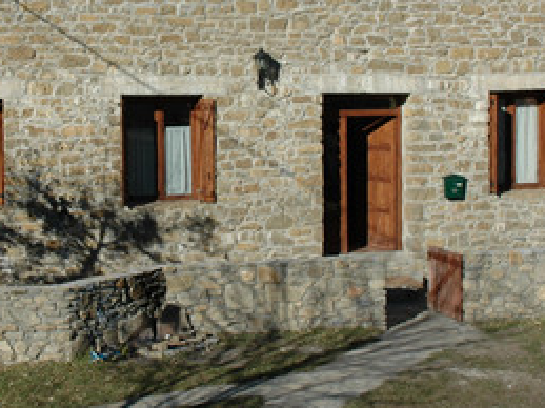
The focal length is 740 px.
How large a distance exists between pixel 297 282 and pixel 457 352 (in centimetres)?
194

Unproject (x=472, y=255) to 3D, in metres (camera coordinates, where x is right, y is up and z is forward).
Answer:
(2.46, -0.61, 10.01)

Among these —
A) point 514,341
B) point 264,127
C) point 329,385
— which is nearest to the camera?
point 329,385

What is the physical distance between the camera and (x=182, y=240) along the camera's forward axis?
10.9 metres

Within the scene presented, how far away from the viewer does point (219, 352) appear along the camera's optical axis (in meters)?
8.91

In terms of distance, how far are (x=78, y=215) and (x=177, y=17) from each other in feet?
10.5

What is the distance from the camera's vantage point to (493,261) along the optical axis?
10.1 m

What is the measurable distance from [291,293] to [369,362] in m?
1.35

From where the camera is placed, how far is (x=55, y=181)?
10.3 meters

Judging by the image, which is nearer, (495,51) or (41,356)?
(41,356)

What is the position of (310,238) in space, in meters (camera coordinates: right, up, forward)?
(0.53, -0.50, 11.51)

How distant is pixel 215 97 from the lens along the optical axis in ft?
35.5

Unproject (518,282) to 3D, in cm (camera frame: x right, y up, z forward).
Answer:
(305, -95, 1020)

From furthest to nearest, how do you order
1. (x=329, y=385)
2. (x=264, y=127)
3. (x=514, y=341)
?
(x=264, y=127), (x=514, y=341), (x=329, y=385)

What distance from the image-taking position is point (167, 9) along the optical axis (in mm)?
10498

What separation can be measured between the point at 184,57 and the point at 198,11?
2.35 ft

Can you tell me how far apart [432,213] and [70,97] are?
5.76m

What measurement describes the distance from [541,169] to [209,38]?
5809 mm

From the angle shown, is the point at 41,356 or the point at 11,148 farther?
the point at 11,148

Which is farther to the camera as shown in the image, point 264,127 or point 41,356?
point 264,127

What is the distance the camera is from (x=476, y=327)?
9.98 metres

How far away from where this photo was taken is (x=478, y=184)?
478 inches

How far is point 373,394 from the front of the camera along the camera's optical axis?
772 centimetres
